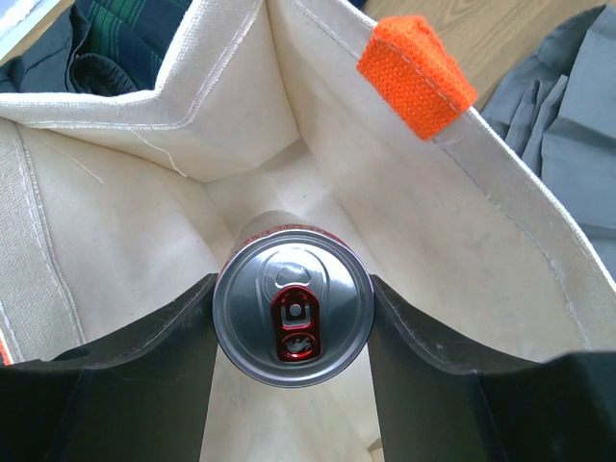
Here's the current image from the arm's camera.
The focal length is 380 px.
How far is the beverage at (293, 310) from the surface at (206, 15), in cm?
about 9.8 cm
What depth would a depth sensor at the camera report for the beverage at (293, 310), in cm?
about 11.8 cm
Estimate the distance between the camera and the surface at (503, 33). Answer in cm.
about 35.8 cm
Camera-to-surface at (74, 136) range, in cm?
about 15.9 cm
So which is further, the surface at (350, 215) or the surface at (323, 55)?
the surface at (350, 215)
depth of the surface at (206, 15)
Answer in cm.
about 12.1 cm
